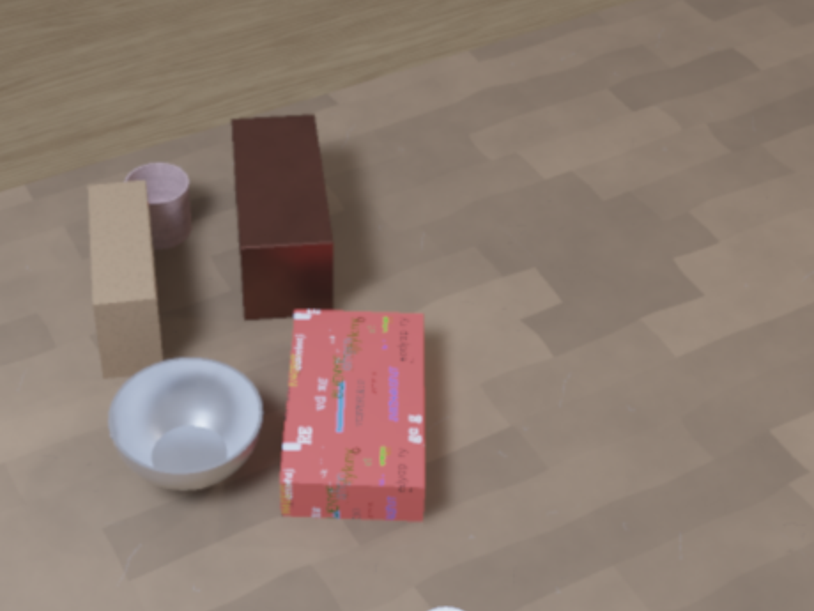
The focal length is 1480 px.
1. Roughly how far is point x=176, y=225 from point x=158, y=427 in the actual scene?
183 mm
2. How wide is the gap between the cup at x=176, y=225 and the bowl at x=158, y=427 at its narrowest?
153 mm
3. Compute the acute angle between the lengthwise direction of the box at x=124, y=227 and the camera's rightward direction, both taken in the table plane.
79 degrees
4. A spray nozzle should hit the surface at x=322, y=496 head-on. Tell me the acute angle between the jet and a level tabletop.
0 degrees
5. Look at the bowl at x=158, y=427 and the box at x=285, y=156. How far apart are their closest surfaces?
78 mm
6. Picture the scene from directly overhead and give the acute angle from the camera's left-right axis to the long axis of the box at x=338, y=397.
90 degrees
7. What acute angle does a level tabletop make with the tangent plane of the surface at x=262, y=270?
90 degrees
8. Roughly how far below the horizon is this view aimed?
44 degrees
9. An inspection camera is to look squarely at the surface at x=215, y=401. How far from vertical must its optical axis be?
54 degrees
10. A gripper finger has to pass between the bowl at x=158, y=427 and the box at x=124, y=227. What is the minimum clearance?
30 mm
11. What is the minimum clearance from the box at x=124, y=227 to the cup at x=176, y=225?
5 mm
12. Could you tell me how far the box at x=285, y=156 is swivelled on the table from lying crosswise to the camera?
82 degrees
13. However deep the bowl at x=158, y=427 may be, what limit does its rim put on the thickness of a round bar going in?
89 mm
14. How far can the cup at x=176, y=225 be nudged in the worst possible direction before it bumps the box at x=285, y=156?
34 mm
